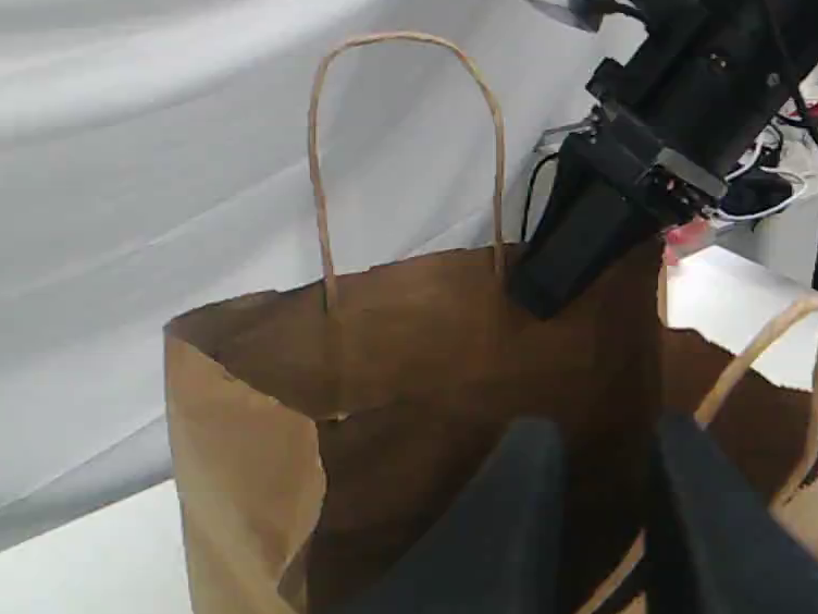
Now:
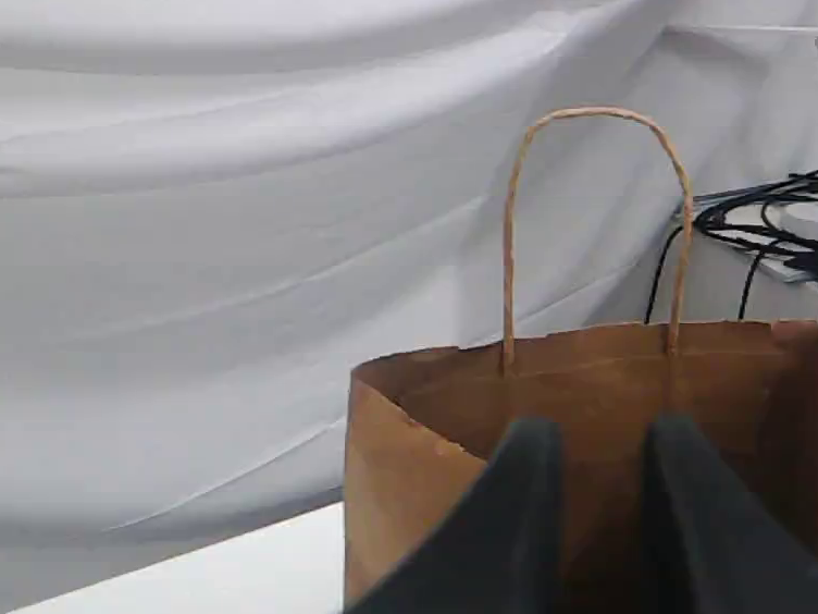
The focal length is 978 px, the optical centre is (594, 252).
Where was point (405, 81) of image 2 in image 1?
[233, 26]
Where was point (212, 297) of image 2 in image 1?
[44, 272]
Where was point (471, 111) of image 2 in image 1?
[310, 54]
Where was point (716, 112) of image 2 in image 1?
[568, 41]
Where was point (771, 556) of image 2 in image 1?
on the gripper
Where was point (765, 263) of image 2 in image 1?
hidden
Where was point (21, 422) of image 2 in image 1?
out of view
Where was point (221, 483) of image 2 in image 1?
[80, 465]
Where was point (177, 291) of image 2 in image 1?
[4, 268]
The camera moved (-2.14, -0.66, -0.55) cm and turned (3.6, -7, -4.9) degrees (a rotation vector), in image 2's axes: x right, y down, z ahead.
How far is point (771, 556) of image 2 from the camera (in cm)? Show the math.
Same point in image 1: it moves with the camera, so can't triangulate
Depth by eye ~ 8.5 cm
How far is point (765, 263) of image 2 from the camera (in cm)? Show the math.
Same point in image 1: hidden, so can't triangulate
Depth by eye ~ 148.5 cm
